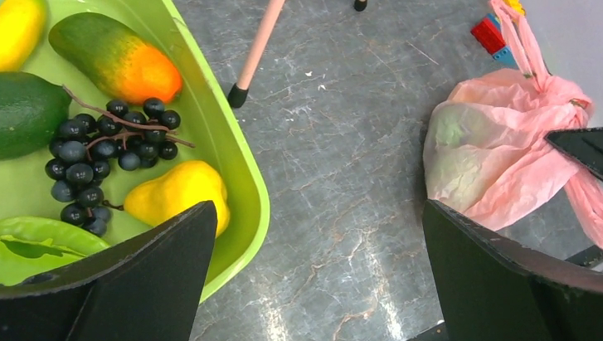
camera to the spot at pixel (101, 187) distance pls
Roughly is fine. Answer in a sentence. The camera depth at the spot at pixel (101, 187) is 33 cm.
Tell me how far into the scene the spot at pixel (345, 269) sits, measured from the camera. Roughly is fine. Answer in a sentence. From the viewpoint of this photo, the spot at pixel (345, 269) is 41 cm away.
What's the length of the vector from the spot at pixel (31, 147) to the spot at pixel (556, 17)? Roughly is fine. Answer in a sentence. A string stretched from the spot at pixel (31, 147) to the spot at pixel (556, 17) would measure 96 cm.
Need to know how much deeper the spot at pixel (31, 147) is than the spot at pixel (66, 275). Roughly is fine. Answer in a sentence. The spot at pixel (31, 147) is more remote from the camera than the spot at pixel (66, 275) by 22 cm.
